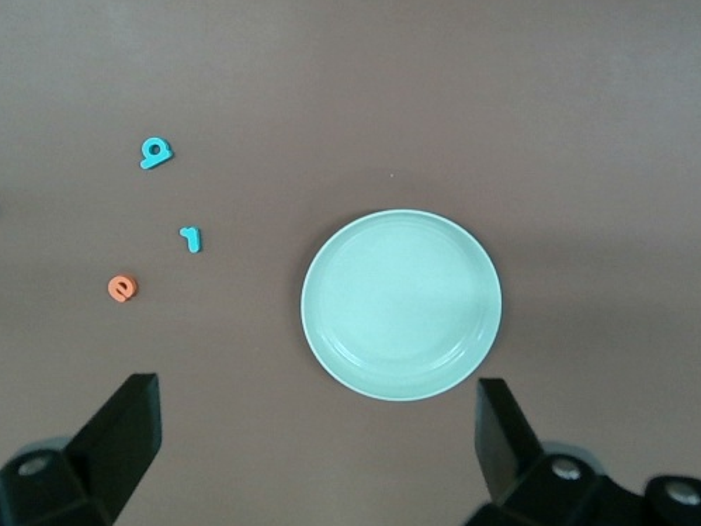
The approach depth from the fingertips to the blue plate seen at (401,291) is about 384 mm.
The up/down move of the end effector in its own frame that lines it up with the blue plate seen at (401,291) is 87 mm down.
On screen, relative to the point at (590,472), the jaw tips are higher.
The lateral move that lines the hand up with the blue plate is 57 mm to the right.
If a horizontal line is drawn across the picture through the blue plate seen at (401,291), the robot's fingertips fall below it.
